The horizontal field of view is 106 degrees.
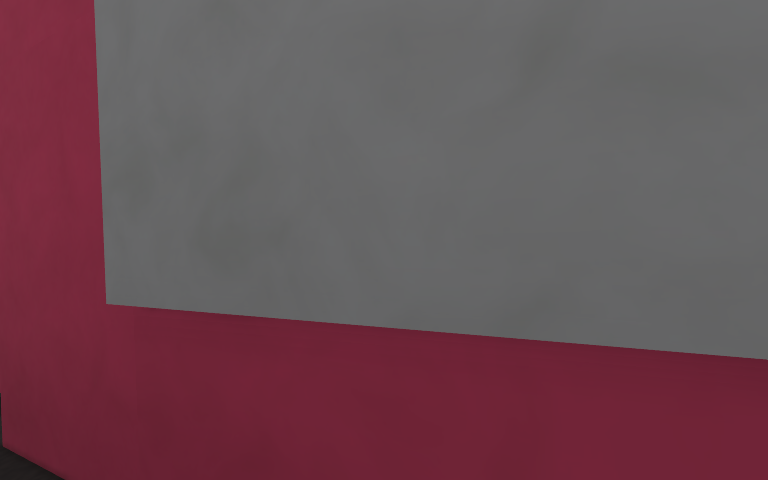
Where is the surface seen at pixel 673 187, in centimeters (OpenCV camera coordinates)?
(50.2, -9.1, 49.8)

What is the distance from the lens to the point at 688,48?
1.602 feet

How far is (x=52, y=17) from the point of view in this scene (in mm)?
1469

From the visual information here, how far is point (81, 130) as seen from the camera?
1384 millimetres

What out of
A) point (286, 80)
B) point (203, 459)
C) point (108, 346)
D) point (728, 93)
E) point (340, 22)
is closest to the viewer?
point (728, 93)

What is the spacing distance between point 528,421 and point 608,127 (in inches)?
25.91

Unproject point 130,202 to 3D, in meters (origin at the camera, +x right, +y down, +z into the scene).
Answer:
(-0.954, -0.141, 1.081)

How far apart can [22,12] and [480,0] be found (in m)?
2.525

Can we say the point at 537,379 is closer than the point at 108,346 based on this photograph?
Yes

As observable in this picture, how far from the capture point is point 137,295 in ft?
3.524

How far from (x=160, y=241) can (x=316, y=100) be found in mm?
762

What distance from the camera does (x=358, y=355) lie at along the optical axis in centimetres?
84.5

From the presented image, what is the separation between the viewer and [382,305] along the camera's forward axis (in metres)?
0.706

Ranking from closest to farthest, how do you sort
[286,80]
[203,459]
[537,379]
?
[537,379], [286,80], [203,459]

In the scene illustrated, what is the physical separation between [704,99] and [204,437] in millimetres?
1688

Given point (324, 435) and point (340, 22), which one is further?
point (324, 435)

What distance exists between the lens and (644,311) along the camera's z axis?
0.516 meters

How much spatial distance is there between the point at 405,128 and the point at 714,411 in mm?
847

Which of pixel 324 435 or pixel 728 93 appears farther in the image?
pixel 324 435

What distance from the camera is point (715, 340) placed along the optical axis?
482mm

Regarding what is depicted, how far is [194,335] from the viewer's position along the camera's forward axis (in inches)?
43.64

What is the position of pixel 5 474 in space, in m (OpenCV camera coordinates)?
(-2.037, 1.262, 1.547)

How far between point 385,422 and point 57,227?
1.908 metres
